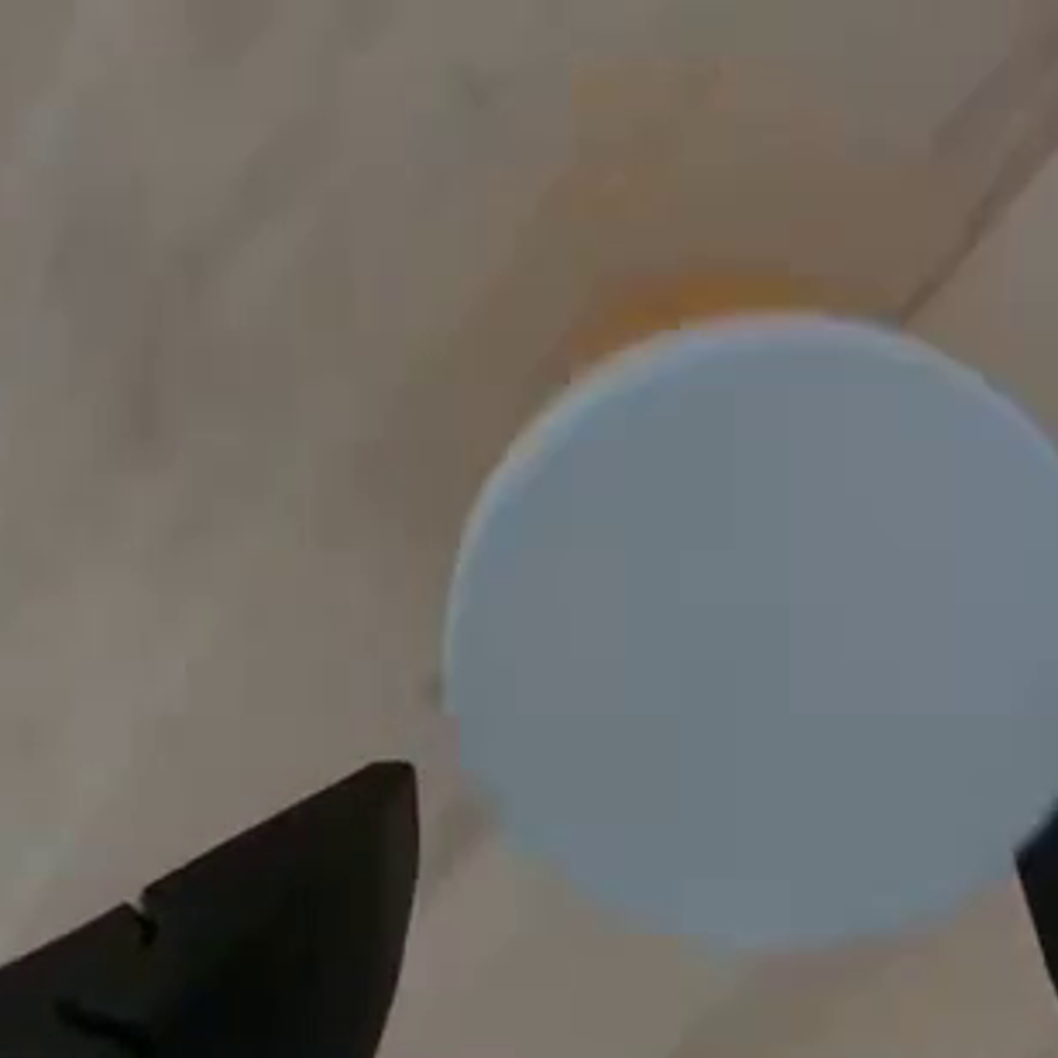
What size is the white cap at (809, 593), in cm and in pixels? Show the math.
True span ~ 4.9 cm
Opposite edges: (588, 888), (974, 374)
Span in pixels = sqrt((974 - 588)**2 + (888 - 374)**2) = 643 px
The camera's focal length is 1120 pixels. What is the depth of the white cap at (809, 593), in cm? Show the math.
Distance = focal length * true span / span in pixels = 1120 * 4.9 / 643 = 8.5 cm
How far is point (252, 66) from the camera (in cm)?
12.1
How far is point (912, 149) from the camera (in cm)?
12.7
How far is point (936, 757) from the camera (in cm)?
8.4
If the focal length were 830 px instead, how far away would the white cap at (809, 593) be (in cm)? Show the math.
Distance = focal length * true span / span in pixels = 830 * 4.9 / 643 = 6.3 cm
